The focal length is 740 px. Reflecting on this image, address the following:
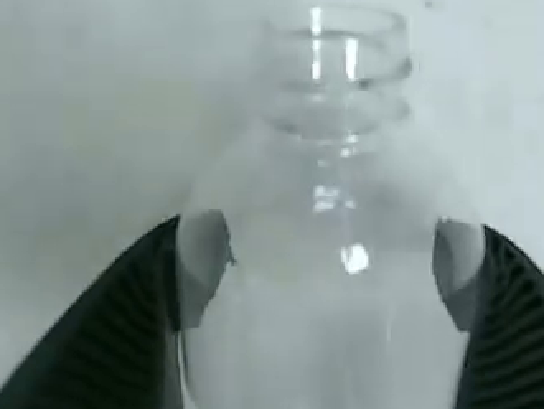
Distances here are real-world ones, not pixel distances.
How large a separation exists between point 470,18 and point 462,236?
0.04 m

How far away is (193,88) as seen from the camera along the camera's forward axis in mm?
125

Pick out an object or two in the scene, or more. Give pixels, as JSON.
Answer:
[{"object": "uncapped bottle", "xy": [323, 330]}]

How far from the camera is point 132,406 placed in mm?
94

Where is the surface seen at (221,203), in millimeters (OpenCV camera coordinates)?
(-9, 0, 129)

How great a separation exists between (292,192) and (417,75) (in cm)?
2.9

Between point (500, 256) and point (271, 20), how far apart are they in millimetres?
53

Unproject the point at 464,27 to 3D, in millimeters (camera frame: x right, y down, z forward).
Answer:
(31, -29, 117)

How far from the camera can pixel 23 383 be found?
96 millimetres

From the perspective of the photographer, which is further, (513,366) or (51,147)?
(51,147)

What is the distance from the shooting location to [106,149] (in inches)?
5.12

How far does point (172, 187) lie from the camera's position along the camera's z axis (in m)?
0.13

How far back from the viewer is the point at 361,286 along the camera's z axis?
0.13 meters

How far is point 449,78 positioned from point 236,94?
3.6cm

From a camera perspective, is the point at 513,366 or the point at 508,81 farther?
the point at 508,81

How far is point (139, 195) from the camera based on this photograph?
5.23 inches

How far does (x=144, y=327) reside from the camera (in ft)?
0.35
